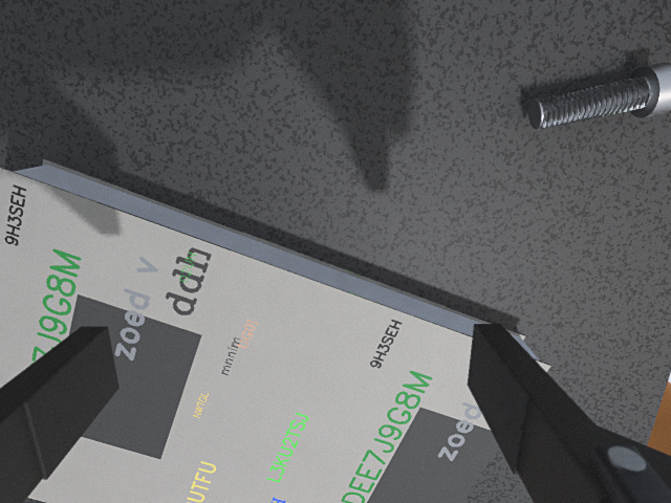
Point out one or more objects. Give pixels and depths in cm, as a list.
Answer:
- bolt [607, 99]: 15.4 cm
- book [233, 357]: 17.5 cm

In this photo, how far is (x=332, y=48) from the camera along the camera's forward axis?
16.0cm

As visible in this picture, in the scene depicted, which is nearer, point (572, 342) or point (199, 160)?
point (199, 160)

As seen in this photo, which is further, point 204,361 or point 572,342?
point 572,342

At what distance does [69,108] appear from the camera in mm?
166

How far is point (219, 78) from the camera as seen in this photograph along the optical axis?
0.535ft

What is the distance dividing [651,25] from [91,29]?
8.36 inches

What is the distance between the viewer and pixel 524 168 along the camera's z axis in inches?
6.91

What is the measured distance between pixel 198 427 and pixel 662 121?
236mm

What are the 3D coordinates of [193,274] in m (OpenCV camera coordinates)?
(-0.055, 0.009, 0.163)

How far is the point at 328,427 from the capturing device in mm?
187

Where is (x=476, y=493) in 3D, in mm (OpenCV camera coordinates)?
(79, 136, 235)

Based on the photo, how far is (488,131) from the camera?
171mm

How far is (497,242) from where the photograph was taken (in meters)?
0.186

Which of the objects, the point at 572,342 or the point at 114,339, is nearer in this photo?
the point at 114,339

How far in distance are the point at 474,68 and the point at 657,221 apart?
0.353ft

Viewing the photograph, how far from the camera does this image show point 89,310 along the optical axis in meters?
0.167

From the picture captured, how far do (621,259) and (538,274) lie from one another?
0.123 ft
